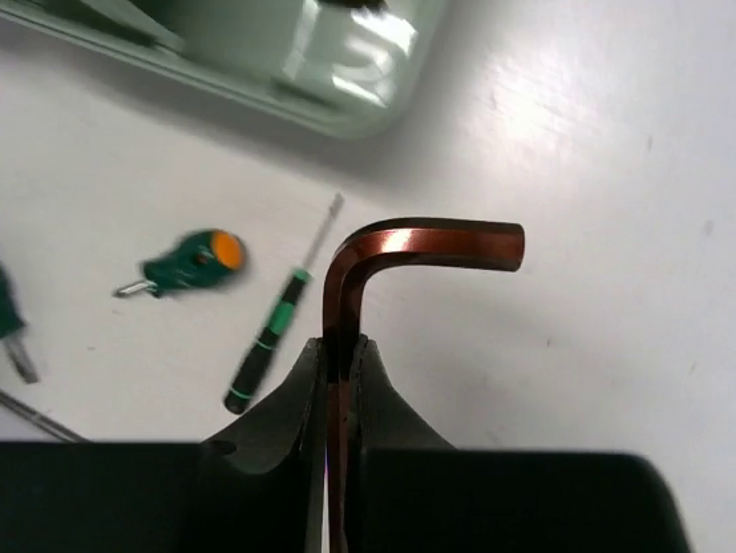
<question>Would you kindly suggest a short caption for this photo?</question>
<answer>Gripper holding a hex key above scattered tools</answer>
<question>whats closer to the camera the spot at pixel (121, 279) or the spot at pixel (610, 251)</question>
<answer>the spot at pixel (610, 251)</answer>
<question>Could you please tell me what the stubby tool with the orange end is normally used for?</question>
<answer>Turning screws</answer>
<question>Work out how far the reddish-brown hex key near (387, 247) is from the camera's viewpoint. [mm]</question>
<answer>roughly 119 millimeters</answer>
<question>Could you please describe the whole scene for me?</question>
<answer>A dark gripper holds a shiny reddish-brown hex key over a pale, glossy surface. Below it lie a slim black and green screwdriver and a stubby green one with an orange end, with more tools partly visible at the left edge. Part of a pale green container can be seen at the top.</answer>
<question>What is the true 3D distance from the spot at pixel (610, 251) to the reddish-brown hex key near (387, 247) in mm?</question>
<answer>roughly 198 millimeters</answer>
